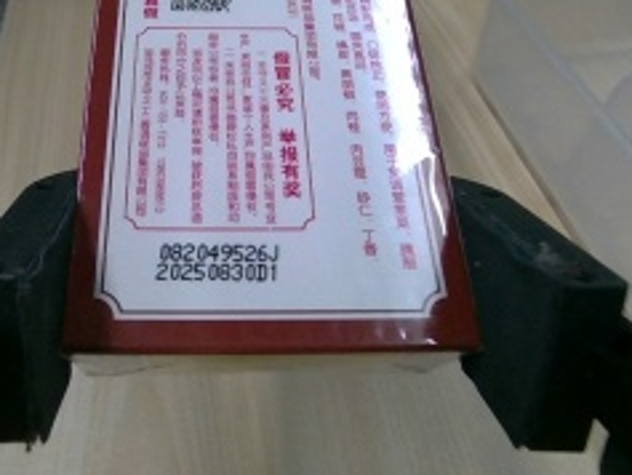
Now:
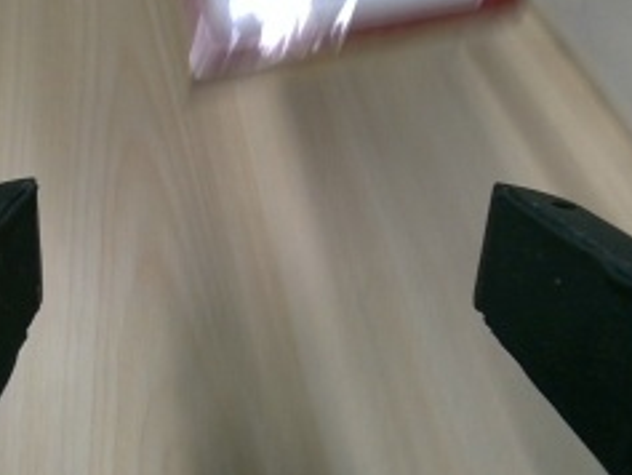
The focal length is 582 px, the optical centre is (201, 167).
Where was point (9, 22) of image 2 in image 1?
[34, 122]
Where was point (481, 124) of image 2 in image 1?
hidden
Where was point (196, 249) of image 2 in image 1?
[191, 370]
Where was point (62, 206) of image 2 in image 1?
hidden
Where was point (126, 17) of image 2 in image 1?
hidden
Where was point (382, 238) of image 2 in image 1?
[371, 376]
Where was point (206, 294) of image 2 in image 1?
[198, 418]
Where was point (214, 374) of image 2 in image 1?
out of view
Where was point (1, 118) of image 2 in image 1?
hidden
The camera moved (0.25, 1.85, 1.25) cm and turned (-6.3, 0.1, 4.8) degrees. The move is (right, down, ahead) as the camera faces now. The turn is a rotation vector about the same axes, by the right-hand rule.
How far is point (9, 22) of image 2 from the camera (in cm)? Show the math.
Match in image 1: (34, 122)
Lens distortion: small
Without the rotation = (34, 122) rotated by (6.3, -0.1, -4.8) degrees = (25, 71)
Disparity in y = 71 - 22 = 49 px
Pixels from centre = 71 - 167 = -96 px
Depth = (focal length * move down - pixels from centre * move ahead) / disparity = (582 * 1.85 - (-96) * 1.25) / 49 = (1076.7 - (-120)) / 49 = 1196.7 / 49 = 24.4 cm
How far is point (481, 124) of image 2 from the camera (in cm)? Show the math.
Match in image 1: hidden, so can't triangulate
Depth by eye: about 19.1 cm
